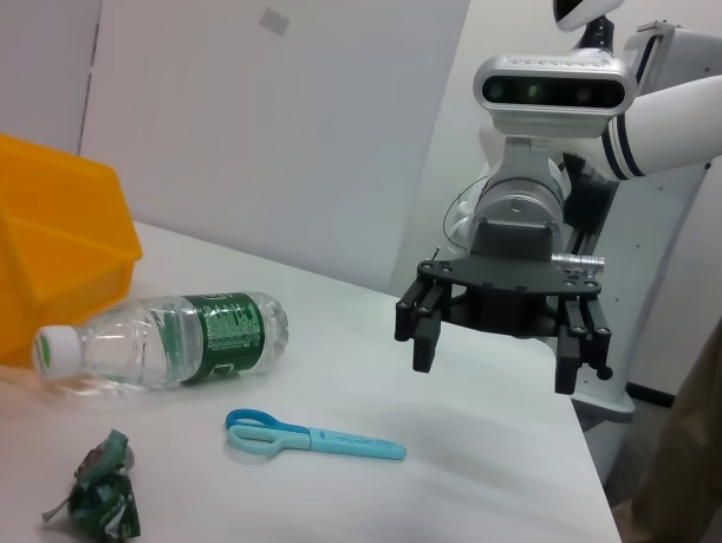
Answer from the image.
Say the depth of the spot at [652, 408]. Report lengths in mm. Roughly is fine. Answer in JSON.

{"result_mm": 2605}

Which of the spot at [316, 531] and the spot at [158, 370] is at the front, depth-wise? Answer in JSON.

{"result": "spot at [316, 531]"}

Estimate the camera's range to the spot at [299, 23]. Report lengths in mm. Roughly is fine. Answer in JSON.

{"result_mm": 801}

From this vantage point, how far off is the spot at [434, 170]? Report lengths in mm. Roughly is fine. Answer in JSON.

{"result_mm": 2601}

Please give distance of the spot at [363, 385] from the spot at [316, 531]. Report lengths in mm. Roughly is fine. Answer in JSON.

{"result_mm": 197}

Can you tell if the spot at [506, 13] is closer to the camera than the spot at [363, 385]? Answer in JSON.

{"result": false}

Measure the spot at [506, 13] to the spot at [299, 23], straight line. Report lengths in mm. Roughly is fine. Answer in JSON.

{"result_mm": 1833}

